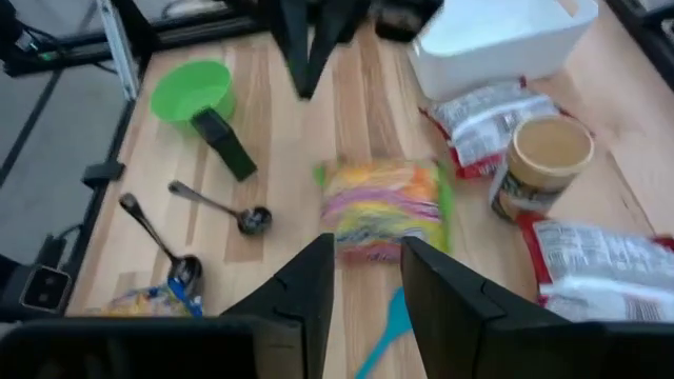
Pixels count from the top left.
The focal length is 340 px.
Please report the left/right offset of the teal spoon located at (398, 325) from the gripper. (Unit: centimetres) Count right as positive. 4.6
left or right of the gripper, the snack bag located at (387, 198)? right
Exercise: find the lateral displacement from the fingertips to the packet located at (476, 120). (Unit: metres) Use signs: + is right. 0.139
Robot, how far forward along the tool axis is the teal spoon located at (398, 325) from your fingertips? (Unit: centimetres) 16.0
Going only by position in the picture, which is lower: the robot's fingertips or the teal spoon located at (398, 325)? the teal spoon located at (398, 325)
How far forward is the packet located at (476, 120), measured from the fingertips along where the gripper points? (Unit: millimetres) 279
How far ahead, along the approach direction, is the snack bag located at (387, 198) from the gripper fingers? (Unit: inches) 8.7
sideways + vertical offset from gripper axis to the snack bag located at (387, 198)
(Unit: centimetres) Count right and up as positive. 3.8, -7.0
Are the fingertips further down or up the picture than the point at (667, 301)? up
